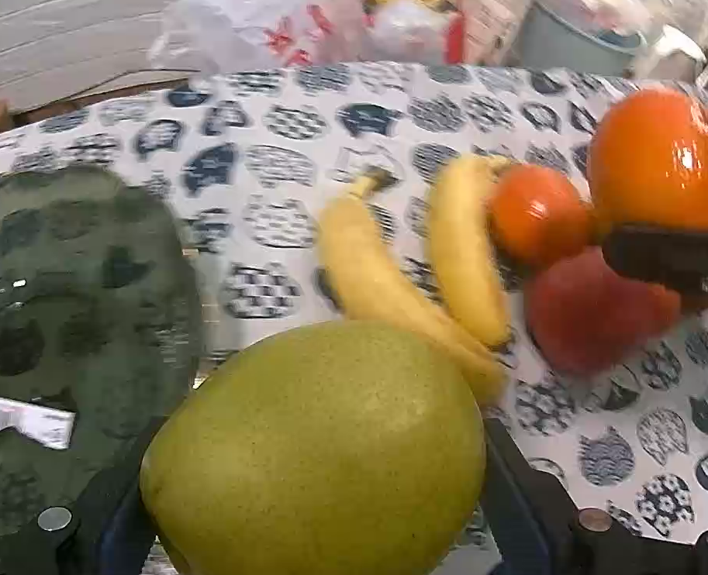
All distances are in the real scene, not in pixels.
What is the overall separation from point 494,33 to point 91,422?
874 millimetres

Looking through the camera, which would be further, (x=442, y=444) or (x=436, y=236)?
(x=436, y=236)

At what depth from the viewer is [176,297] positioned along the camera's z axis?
243 millimetres

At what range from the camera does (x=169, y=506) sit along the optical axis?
0.234 ft

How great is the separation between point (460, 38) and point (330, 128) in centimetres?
50.1

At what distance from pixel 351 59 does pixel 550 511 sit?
80.8cm

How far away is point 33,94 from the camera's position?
736mm

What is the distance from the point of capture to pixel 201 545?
69mm

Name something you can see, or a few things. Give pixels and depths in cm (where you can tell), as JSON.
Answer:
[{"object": "white sticker", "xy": [22, 418], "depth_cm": 21.1}, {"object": "green pear", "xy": [313, 464], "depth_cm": 7.1}, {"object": "red apple", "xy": [588, 309], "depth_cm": 22.2}, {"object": "glass plate", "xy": [15, 348]}, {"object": "cat-print tablecloth", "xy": [263, 154], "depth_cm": 28.4}]

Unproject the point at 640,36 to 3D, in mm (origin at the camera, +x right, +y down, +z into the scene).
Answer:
(533, -459, 669)

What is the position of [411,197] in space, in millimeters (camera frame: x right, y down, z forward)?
(38, -59, 307)

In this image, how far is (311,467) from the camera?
71 mm

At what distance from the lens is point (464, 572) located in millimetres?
190

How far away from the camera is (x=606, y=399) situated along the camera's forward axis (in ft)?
0.842

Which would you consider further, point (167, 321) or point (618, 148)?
point (167, 321)

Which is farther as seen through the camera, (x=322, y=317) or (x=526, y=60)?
(x=526, y=60)

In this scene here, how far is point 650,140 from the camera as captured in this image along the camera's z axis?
0.381 feet

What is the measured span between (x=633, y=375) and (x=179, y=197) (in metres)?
0.310
